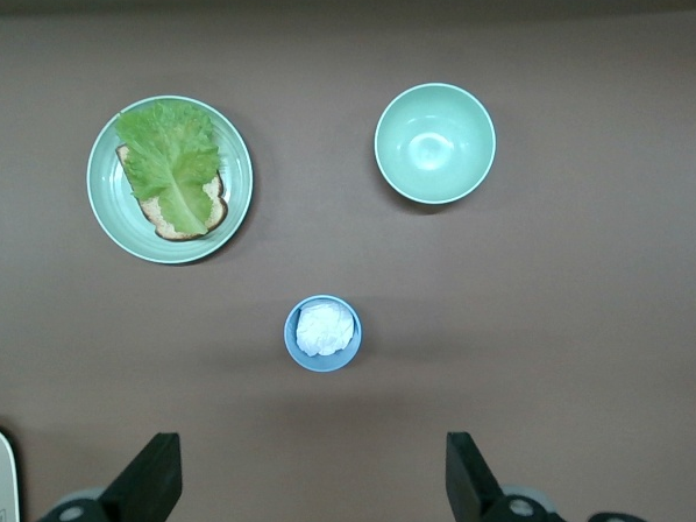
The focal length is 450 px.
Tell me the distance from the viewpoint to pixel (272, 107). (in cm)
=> About 55.9 cm.
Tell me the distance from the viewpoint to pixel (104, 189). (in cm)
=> About 54.5 cm.
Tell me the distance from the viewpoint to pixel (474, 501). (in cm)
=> About 11.5 cm.
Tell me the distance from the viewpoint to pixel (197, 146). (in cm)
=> About 52.9 cm.
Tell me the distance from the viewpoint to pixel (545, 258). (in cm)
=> About 55.9 cm.
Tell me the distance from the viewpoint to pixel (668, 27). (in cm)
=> About 55.4 cm.
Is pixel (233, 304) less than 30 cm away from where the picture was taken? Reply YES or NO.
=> NO.
